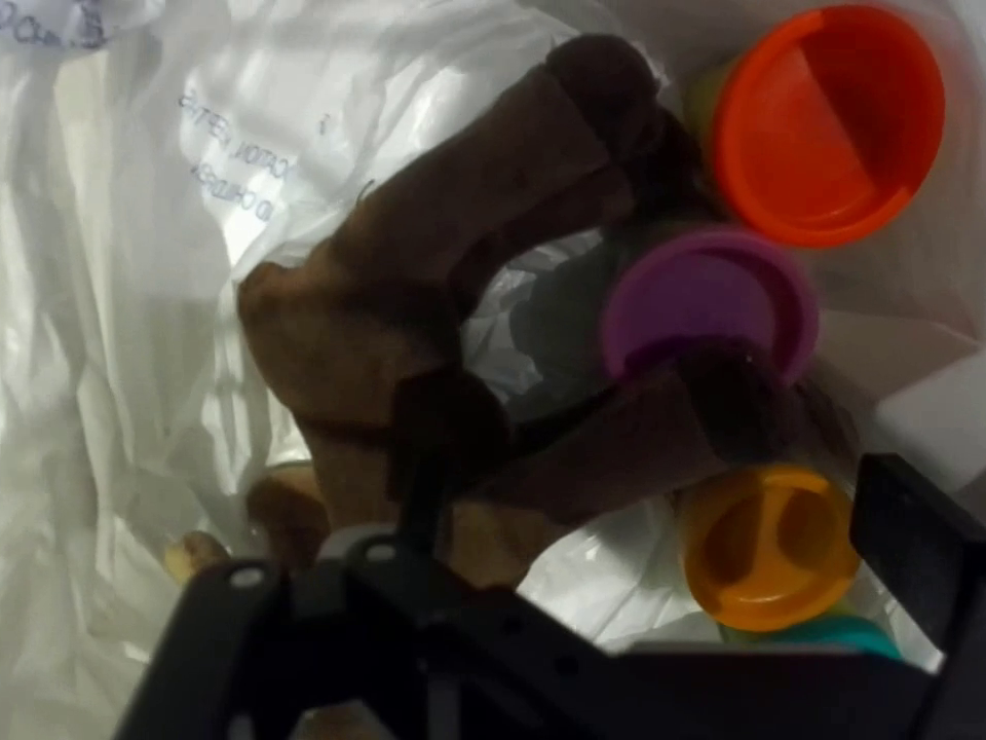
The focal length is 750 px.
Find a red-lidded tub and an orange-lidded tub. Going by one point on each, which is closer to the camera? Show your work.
Red-lidded tub: at (830, 122), depth ≈ 17.0 cm
Orange-lidded tub: at (766, 550), depth ≈ 21.1 cm
Compare the depths: 17.0 < 21.1
Answer: red-lidded tub
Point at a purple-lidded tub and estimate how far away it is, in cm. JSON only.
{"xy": [712, 289], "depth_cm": 18.1}
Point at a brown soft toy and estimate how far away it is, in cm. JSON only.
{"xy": [336, 340], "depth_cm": 18.4}
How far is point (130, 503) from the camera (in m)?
0.208
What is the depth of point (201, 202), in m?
0.203
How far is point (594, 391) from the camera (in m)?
0.233
